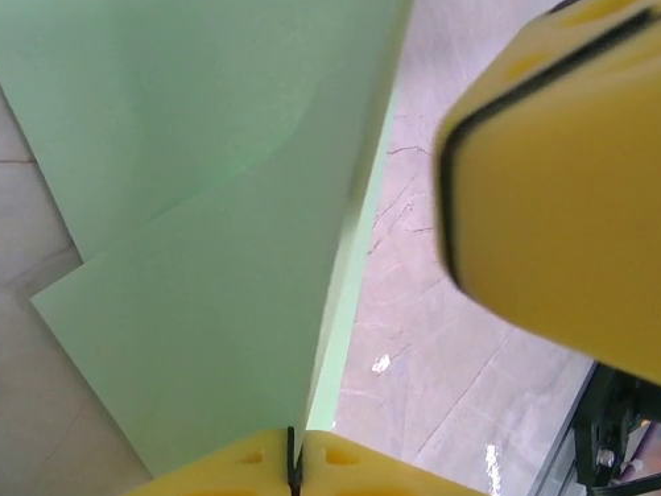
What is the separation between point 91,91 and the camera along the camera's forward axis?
7.5 cm

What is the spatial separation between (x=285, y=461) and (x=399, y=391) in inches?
3.38

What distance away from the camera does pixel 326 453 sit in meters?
0.079

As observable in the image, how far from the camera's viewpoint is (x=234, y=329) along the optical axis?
8.7 centimetres

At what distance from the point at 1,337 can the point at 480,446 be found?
0.608 ft

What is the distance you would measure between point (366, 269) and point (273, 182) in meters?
0.052

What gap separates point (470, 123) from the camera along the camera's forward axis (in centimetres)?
4.2

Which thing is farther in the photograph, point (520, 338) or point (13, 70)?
point (520, 338)

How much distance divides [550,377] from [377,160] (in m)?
0.187

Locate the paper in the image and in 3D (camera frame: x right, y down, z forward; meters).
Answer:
(206, 209), at (-0.021, -0.007, 0.086)

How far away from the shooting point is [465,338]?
18.8 centimetres

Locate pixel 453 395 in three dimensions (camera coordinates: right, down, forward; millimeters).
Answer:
(43, 52, 184)

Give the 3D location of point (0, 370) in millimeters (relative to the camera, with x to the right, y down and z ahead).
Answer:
(-47, 17, 70)

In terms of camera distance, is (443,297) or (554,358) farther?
(554,358)

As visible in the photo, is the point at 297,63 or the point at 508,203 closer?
the point at 508,203

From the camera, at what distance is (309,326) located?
0.307 ft

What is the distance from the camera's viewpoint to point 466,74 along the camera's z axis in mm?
176

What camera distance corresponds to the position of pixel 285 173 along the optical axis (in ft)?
0.310
